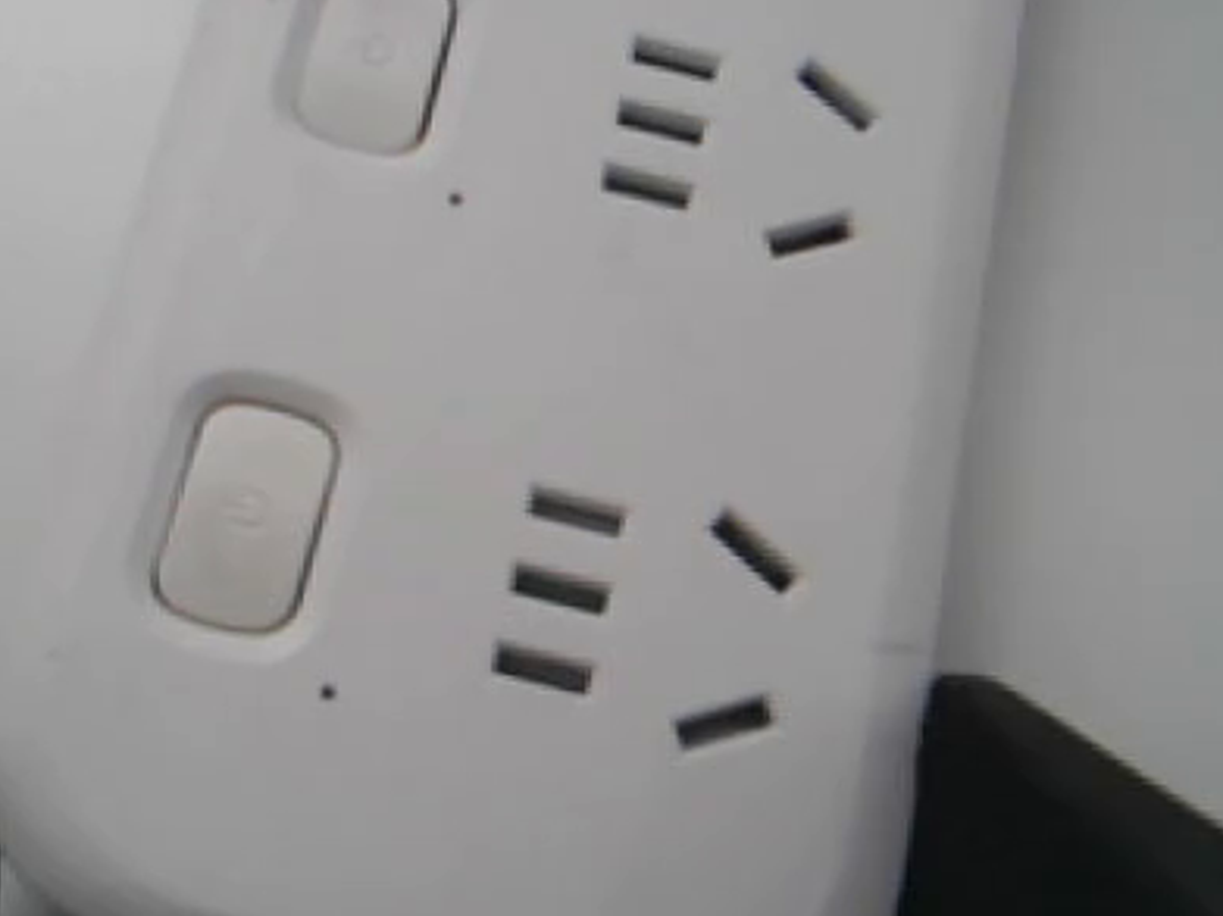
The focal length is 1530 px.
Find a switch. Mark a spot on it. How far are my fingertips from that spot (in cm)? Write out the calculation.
Where the fingertips would meet: at (457, 859), depth ≈ 12.0 cm
Switch: at (258, 473), depth ≈ 11.1 cm
Forward = object depth − fingertip depth = 11.1 − 12.0 = -0.9 cm
Right of the fingertips ≈ -1.5 cm
Down from the fingertips ≈ -3.0 cm
Straight-line distance = √(forward² + right² + down²) = √((-0.9)² + (-1.5)² + (-3.0)²) = 3.5 cm
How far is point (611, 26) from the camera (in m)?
0.12
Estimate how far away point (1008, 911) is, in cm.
10.4
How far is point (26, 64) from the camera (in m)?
0.16
